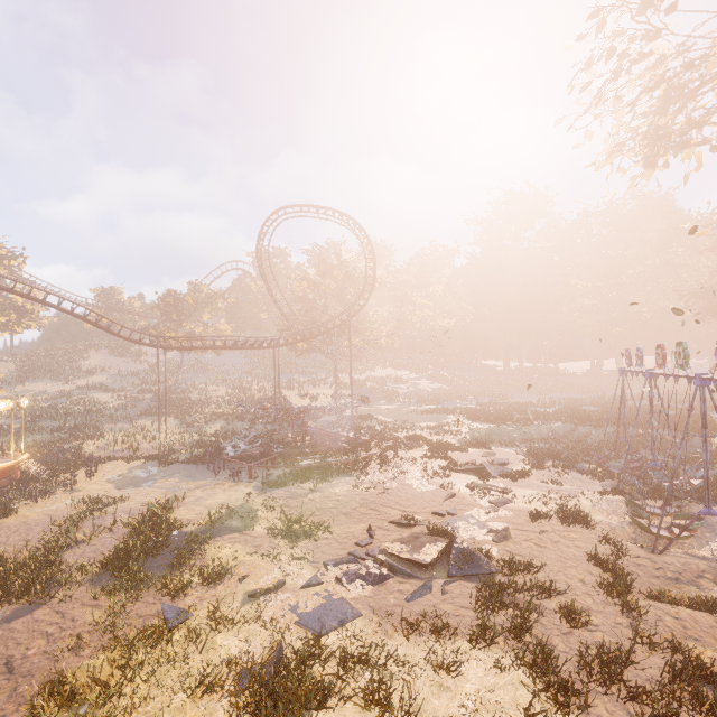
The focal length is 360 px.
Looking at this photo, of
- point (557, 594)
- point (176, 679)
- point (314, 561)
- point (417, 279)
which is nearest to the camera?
point (176, 679)

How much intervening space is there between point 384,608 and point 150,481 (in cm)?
1772

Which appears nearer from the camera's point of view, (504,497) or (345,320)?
(504,497)

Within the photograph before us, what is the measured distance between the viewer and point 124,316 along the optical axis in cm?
6569

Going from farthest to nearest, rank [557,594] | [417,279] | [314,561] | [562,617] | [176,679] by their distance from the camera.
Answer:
1. [417,279]
2. [314,561]
3. [557,594]
4. [562,617]
5. [176,679]

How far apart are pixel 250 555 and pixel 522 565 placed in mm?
9244

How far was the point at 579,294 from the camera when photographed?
6819 cm

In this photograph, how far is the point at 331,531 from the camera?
14.6 metres

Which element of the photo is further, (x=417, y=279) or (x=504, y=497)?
(x=417, y=279)

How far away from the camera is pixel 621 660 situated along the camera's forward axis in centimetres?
771

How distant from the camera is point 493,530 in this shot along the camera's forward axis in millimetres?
14461

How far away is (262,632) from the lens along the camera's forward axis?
29.6 ft

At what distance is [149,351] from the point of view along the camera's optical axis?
72.6m

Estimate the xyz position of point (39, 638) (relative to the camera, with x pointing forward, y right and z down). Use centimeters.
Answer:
(892, -793, 696)

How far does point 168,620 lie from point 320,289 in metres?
40.1

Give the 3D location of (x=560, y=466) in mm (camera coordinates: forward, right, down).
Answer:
(22219, 12533, 6700)

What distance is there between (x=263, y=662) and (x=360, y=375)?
62.4 m

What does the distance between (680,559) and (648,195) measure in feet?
261

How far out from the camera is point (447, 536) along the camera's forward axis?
14.0m

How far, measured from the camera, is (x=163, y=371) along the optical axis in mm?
59344

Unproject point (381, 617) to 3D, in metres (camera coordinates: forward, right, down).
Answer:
(9.65, 0.62, 6.98)

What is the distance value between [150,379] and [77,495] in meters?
41.1

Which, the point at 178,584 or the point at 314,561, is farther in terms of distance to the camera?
the point at 314,561
